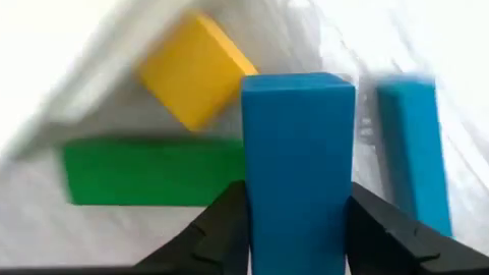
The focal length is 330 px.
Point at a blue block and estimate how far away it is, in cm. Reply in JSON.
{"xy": [298, 106], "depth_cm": 8.5}
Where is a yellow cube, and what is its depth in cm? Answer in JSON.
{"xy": [192, 71], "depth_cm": 11.0}
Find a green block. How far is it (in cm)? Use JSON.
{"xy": [124, 171], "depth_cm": 14.2}
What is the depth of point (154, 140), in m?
0.152
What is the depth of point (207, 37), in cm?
10.7
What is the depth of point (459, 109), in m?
0.145
